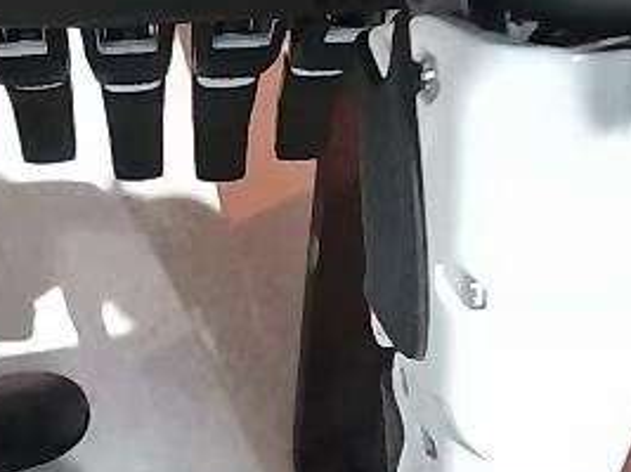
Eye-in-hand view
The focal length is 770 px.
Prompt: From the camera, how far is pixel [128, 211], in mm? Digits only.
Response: 527

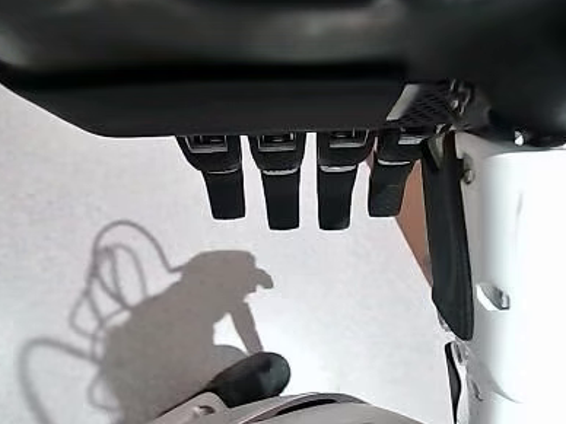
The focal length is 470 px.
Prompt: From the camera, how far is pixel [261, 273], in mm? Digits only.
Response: 554

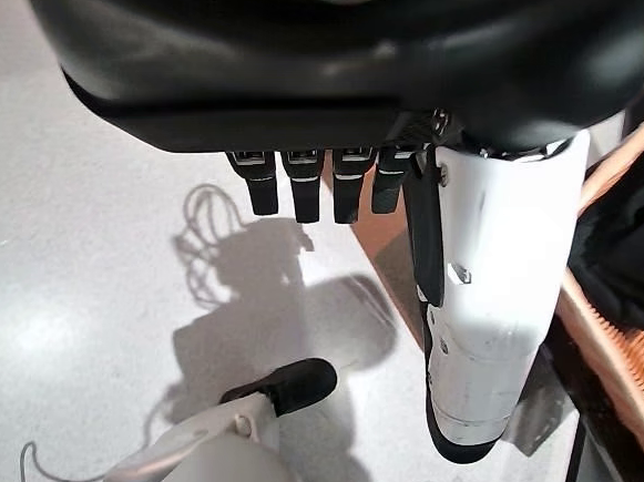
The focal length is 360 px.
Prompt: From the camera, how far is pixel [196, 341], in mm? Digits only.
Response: 503

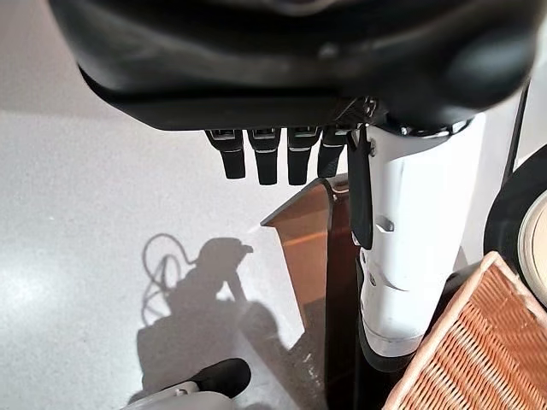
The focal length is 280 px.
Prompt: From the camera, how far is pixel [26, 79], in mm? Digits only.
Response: 605

